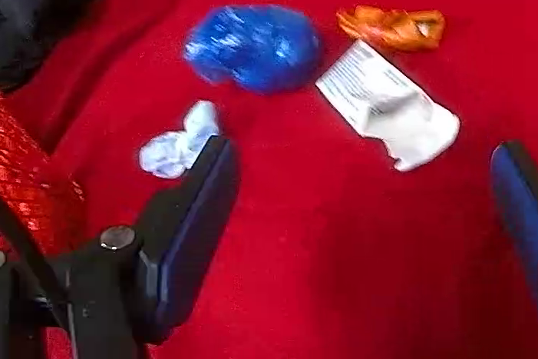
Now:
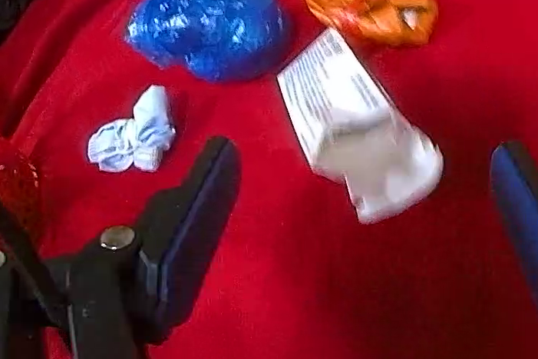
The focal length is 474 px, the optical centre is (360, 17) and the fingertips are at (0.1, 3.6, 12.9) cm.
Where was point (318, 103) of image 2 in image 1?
[361, 92]
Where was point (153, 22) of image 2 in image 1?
[211, 41]
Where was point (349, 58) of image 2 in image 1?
[379, 60]
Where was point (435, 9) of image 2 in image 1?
[443, 22]
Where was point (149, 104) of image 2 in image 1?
[199, 116]
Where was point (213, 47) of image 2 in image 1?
[262, 61]
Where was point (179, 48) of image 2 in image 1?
[232, 64]
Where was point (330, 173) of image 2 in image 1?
[374, 138]
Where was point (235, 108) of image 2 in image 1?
[276, 115]
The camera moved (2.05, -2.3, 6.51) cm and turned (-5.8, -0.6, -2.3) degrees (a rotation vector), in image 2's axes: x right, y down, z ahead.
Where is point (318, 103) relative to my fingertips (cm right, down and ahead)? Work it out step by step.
Match in image 1: (361, 92)
Lens distortion: small
Without the rotation = (361, 92) rotated by (5.8, 0.6, 2.3) degrees = (364, 44)
Parallax in y = 44 − 103 = -59 px
Pixels from centre = 44 − 17 = 27 px
Depth = (focal length × move down − pixels from centre × move ahead) ÷ parallax = (474 × (-2.3) − 27 × 6.51) ÷ (-59) = (-1090.2 − 175.77) ÷ (-59) = -1265.97 ÷ (-59) = 21.5 cm
Right of the camera = (x − centre x) × depth ÷ focal length = (318 − 360) × 21.5 ÷ 474 = -1.9 cm
Down from the camera = (y − centre y) × depth ÷ focal length = (103 − 17) × 21.5 ÷ 474 = 3.9 cm
From the fingertips = (right, down, depth) − fingertips = (-1.9, 3.9, 21.5) − (0.1, 3.6, 12.9) = (-2.0, 0.3, 8.6) cm
Would closing now pinch that exact spot? no
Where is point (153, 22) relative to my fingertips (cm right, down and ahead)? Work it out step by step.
Match in image 1: (211, 41)
Lens distortion: too large to triangulate
Estimated depth ≈ 26.3 cm
Right of the camera ≈ -12.3 cm
Down from the camera ≈ 0.3 cm
From the fingertips = (right, down, depth) − fingertips = (-12.3, 0.3, 26.3) − (0.1, 3.6, 12.9) = (-12.4, -3.3, 13.4) cm
Would closing now pinch that exact spot? no
